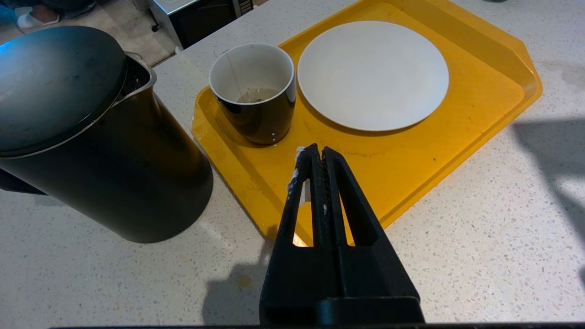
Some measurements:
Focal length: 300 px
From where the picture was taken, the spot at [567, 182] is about 333 millimetres away.
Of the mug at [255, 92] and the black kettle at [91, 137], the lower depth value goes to the black kettle.
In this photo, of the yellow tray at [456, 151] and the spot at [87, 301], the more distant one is the yellow tray at [456, 151].
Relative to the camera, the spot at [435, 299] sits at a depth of 285 millimetres.
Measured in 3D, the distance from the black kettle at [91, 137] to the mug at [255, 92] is 203 millimetres.
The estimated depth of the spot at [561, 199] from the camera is 324 millimetres.
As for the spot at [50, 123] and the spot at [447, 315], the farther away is the spot at [447, 315].
